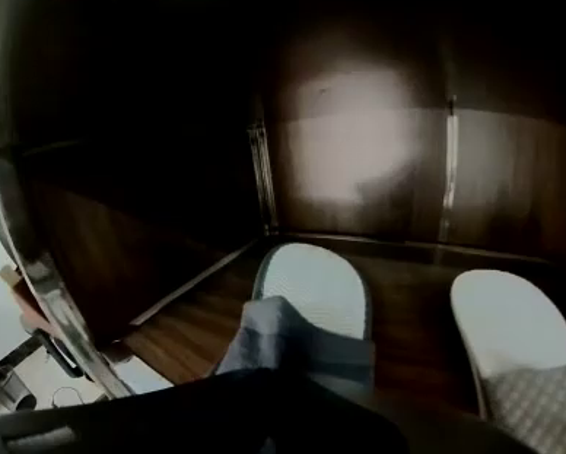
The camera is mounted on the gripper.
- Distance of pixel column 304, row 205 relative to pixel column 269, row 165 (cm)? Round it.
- 11 cm.
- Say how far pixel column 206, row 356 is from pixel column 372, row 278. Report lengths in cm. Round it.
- 23 cm.
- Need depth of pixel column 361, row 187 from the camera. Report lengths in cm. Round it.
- 40 cm.
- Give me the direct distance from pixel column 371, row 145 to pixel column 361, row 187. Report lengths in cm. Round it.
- 8 cm.
